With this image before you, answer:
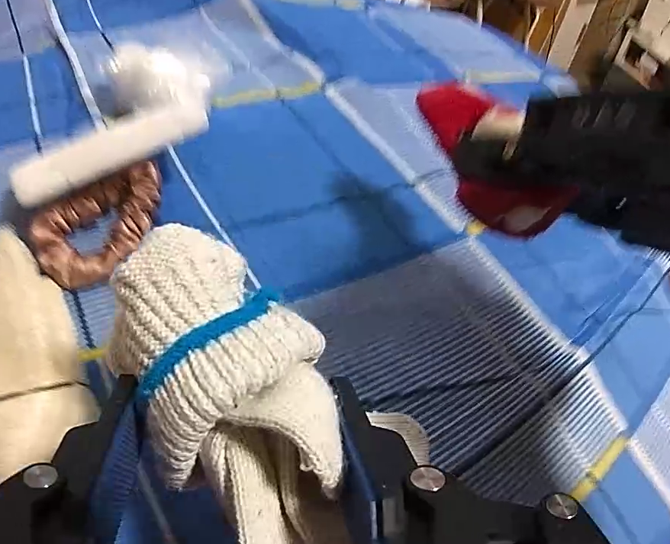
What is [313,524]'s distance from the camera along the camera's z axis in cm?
9.6

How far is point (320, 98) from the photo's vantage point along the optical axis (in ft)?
1.08

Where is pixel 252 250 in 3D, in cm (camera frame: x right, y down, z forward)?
(-3.9, -1.0, 22.3)

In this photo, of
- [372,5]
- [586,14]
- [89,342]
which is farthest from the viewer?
[586,14]

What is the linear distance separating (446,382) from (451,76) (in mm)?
330

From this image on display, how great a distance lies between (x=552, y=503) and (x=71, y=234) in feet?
0.71

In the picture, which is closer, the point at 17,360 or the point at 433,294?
the point at 17,360

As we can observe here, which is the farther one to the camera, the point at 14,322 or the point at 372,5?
the point at 372,5

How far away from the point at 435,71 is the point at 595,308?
271mm

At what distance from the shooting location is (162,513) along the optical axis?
13.6 centimetres

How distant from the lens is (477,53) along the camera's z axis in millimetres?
496

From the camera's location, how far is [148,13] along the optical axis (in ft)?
1.20

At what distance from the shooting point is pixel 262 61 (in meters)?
0.35

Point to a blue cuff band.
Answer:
(207, 340)

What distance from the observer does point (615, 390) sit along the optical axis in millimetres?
226

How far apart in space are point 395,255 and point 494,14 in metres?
1.86

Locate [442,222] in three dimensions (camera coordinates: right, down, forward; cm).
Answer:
(6.5, -2.9, 27.6)

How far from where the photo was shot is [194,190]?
0.24m
